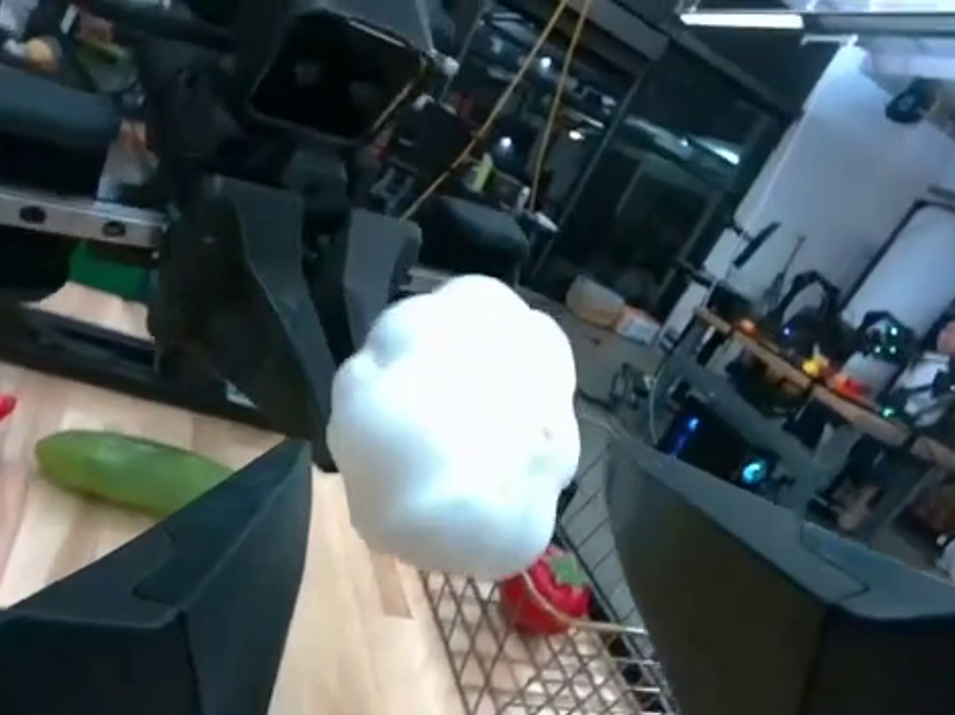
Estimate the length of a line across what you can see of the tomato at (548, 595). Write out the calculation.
Physical size: about 6.8 cm
Endpoints: (509, 623), (581, 573)
Size in pixels = sqrt((581 - 509)^2 + (623 - 573)^2) = 88 px
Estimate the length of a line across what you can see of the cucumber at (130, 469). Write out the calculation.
Physical size: about 4.5 cm
Endpoints: (121, 505), (139, 438)
Size in pixels = sqrt((139 - 121)^2 + (505 - 438)^2) = 69 px
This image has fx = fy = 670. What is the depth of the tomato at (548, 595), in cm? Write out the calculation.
Depth = focal length * physical size / size in pixels = 670 * 6.8 / 88 = 51.8 cm
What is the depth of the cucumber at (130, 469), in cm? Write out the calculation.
Depth = focal length * physical size / size in pixels = 670 * 4.5 / 69 = 43.7 cm
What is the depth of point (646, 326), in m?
5.524
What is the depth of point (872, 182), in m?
4.570
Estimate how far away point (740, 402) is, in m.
3.393
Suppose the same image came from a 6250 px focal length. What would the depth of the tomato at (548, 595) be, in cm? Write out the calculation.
Depth = focal length * physical size / size in pixels = 6250 * 6.8 / 88 = 483.0 cm
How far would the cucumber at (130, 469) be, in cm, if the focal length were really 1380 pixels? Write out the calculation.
Depth = focal length * physical size / size in pixels = 1380 * 4.5 / 69 = 90.0 cm
